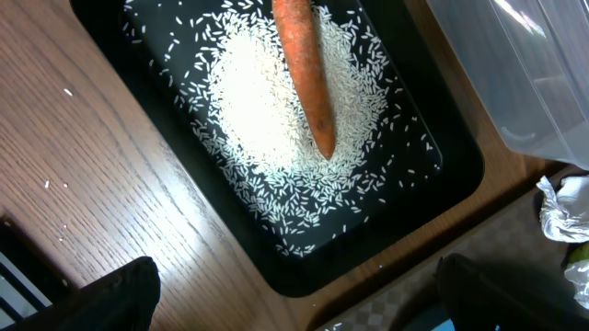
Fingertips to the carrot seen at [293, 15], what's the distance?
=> ~6.9 in.
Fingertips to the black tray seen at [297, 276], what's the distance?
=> ~6.6 in.
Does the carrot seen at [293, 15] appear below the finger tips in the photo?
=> No.
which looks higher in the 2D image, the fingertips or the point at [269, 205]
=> The point at [269, 205].
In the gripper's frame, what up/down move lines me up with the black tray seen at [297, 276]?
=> Down 4.8 in.
